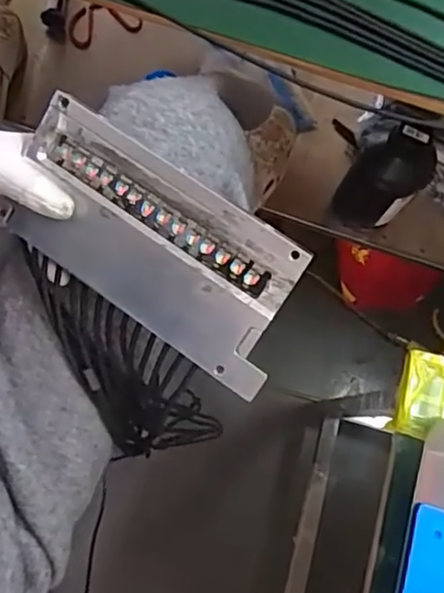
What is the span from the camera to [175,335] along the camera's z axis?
0.404m

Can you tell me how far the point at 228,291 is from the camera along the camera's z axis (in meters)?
0.394

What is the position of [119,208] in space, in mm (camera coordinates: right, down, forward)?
(-69, -59, 403)

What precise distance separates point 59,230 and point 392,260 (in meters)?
0.848

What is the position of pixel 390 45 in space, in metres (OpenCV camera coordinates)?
(0.131, -0.194, 0.456)

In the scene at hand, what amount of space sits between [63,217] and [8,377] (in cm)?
13.5

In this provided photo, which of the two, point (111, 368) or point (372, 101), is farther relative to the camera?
point (372, 101)

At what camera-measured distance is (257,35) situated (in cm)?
45.3

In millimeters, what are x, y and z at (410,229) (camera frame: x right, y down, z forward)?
(273, -98, 887)

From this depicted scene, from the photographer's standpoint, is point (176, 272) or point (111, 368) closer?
point (176, 272)

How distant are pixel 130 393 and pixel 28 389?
0.249ft

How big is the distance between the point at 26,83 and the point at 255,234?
67.1 cm

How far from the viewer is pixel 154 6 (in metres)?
0.452

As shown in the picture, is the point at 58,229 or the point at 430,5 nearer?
the point at 58,229

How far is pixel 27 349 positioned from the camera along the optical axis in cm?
45.1

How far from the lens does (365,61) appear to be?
45.2 cm

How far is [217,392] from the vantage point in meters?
1.192

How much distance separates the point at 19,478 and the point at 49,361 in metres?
0.082

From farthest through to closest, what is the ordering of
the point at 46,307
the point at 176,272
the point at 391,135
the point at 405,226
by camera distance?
1. the point at 405,226
2. the point at 391,135
3. the point at 46,307
4. the point at 176,272

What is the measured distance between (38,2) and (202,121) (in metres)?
0.620

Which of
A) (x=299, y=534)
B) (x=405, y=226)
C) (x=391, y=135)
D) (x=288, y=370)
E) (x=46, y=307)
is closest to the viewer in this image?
(x=46, y=307)

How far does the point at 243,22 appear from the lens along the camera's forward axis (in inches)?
17.94

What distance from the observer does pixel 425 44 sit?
456mm
